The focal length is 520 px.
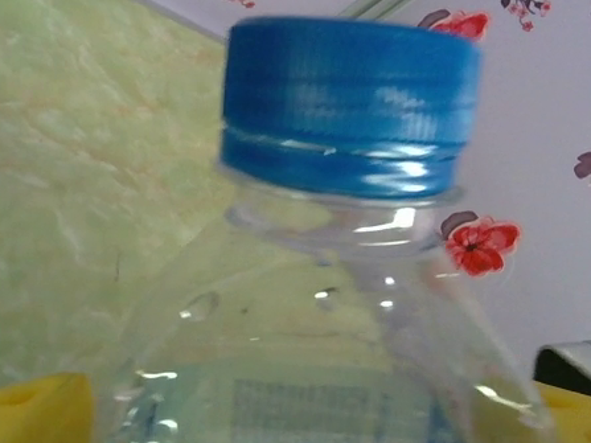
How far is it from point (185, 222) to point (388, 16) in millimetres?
465

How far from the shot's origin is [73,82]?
1.370 feet

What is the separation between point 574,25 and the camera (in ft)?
2.016

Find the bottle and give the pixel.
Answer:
[347, 287]

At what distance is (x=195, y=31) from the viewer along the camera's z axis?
0.619 meters

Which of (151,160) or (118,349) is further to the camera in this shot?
(151,160)

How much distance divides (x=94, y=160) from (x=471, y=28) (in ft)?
1.705

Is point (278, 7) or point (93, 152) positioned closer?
point (93, 152)

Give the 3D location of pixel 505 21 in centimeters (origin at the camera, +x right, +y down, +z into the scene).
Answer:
(26.6, -25.3, 65.6)

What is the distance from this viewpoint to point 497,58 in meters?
0.660

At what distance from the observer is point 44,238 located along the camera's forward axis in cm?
33.6

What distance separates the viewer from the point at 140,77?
492mm

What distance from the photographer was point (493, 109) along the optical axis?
2.163 ft

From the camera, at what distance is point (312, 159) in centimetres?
6.9

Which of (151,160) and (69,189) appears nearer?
(69,189)

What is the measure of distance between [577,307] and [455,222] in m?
0.167

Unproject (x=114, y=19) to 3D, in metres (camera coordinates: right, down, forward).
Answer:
(-0.179, -0.199, 0.498)

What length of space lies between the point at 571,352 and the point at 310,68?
8.8 cm
